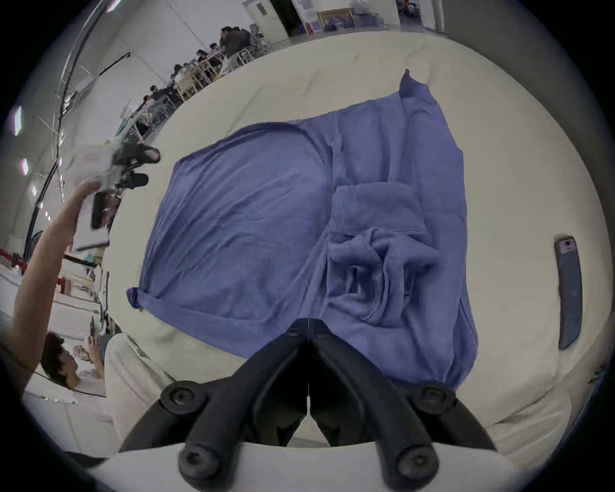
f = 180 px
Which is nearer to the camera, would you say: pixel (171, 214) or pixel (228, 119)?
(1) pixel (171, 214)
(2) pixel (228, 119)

(1)

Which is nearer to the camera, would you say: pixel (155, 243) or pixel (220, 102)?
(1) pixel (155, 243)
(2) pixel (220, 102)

(1)

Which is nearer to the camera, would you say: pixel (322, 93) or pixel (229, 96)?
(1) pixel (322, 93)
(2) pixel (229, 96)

(1)

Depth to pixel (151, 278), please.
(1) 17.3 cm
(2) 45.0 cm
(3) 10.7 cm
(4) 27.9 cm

(4)

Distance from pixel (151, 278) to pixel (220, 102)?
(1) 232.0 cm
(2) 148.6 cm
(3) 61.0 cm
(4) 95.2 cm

(3)

